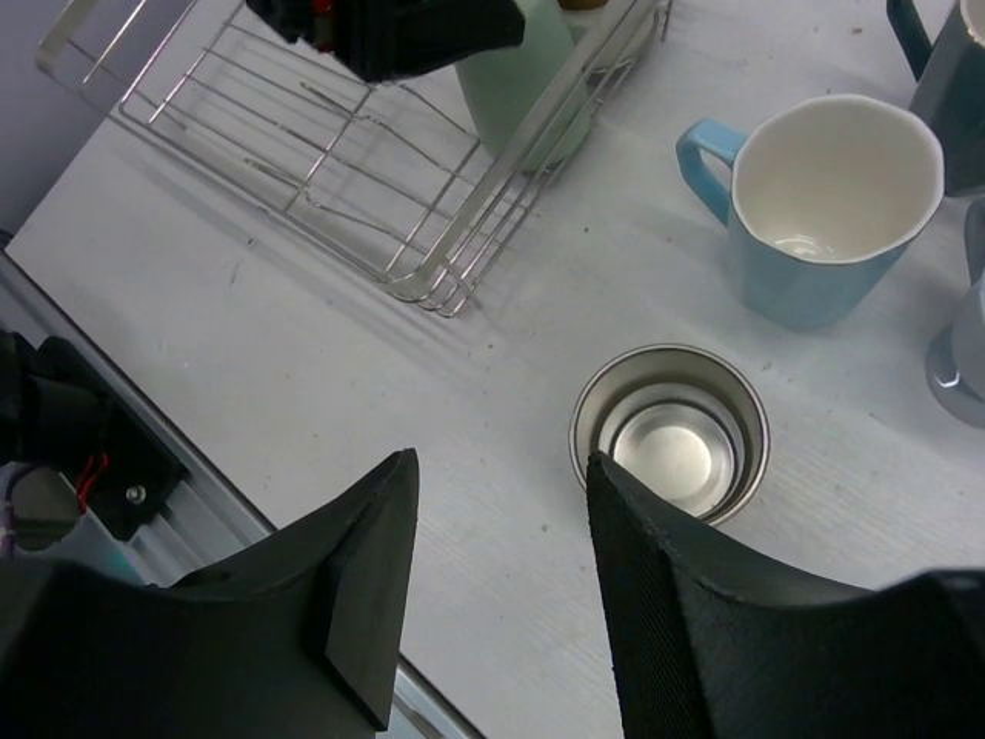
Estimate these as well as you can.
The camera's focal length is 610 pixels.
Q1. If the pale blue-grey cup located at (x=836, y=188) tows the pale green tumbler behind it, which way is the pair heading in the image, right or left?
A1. Right.

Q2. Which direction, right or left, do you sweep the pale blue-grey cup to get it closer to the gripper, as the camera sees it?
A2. Left.

